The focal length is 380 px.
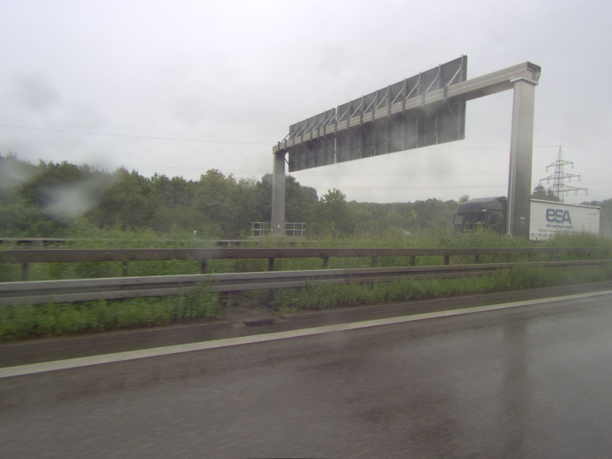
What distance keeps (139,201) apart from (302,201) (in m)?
20.9

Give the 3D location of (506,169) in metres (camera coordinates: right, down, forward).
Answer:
(7.81, -2.24, 15.08)

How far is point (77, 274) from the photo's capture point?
5.47m

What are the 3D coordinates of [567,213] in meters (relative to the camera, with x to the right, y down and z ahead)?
(20.94, -1.21, 31.21)

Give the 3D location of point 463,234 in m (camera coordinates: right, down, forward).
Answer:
(5.09, 0.16, 12.47)

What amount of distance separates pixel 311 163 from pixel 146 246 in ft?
75.4

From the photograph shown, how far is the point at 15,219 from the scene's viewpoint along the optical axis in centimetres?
2368

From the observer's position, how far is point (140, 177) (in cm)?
6005

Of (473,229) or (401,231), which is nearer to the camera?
(401,231)

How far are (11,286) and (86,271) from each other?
106 centimetres

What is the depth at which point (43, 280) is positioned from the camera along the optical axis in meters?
5.06

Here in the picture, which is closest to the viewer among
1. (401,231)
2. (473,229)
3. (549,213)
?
(401,231)

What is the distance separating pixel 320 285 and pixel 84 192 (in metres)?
44.1

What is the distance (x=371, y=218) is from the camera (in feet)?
34.2

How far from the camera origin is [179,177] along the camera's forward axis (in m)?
59.4

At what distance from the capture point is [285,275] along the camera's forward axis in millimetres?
7155

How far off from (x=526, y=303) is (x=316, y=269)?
7148mm

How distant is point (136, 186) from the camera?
57.0m

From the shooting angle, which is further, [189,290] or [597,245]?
[597,245]

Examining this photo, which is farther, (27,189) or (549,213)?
(27,189)

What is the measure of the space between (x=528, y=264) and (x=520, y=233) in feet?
6.99

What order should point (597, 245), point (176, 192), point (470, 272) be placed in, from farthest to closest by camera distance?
point (176, 192)
point (597, 245)
point (470, 272)

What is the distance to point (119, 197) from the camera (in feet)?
146
